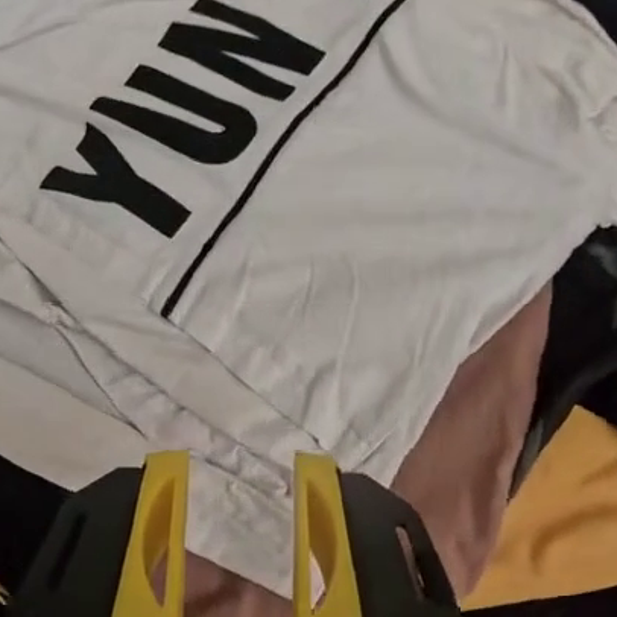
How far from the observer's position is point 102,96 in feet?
0.990

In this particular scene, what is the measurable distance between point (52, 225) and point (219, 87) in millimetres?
158

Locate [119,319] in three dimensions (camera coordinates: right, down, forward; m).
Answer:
(-0.119, 0.002, 0.257)

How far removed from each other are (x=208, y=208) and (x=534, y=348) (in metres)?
0.237

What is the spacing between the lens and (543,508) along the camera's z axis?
298mm

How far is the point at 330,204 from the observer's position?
0.298 meters

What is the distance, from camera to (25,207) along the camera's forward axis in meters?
0.267

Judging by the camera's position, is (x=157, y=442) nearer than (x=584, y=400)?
Yes

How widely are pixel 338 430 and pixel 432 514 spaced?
88 millimetres

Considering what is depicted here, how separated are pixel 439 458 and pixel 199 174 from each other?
248 mm

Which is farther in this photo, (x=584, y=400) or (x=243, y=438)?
(x=584, y=400)

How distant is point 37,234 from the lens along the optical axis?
10.31 inches

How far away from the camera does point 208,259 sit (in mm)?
277

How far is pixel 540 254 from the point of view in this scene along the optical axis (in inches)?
12.04

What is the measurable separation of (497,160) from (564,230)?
71 millimetres

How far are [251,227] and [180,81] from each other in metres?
0.139

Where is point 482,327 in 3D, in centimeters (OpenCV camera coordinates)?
(11.9, 0.7, 29.0)

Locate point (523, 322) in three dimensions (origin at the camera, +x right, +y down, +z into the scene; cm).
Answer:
(15.1, 0.1, 29.0)

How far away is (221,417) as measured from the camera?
249mm

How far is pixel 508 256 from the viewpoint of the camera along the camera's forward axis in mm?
303
